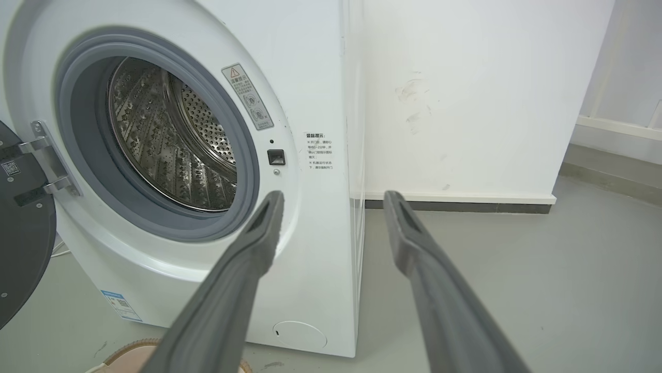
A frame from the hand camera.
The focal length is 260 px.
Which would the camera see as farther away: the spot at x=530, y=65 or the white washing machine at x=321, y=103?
In this photo, of the spot at x=530, y=65 and the white washing machine at x=321, y=103, the more distant one is the spot at x=530, y=65.

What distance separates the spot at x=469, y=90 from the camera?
The z-distance from the camera to the spot at x=469, y=90 is 77.9 centimeters.

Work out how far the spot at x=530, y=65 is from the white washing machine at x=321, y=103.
The real-world distance between the spot at x=530, y=65 and the white washing machine at x=321, y=103 is approximately 77.2 centimeters.

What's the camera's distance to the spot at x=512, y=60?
The distance between the lens and the spot at x=512, y=60 is 71.8 centimeters.

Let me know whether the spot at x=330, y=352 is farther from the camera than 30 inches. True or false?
false

